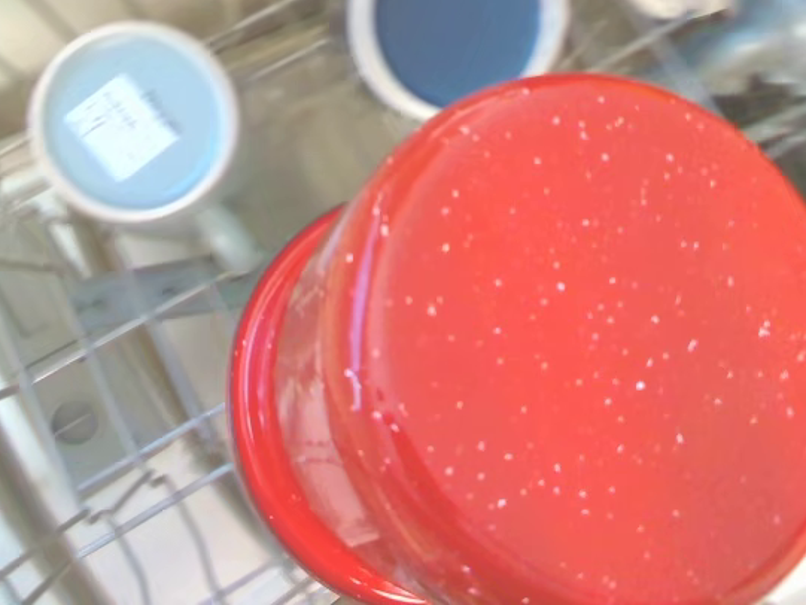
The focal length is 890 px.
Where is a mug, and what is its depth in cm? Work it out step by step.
Pixel: (134, 124)
Edge pixels: (35, 87), (240, 163)
Apparent size = sqrt((240 - 35)^2 + (163 - 87)^2) = 219 px
Actual size: about 8.3 cm
Distance from the camera = focal length * actual size / apparent size = 890 * 8.3 / 219 = 33.7 cm
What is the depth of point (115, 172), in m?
0.355
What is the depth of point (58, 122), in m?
0.352
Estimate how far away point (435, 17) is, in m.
0.362
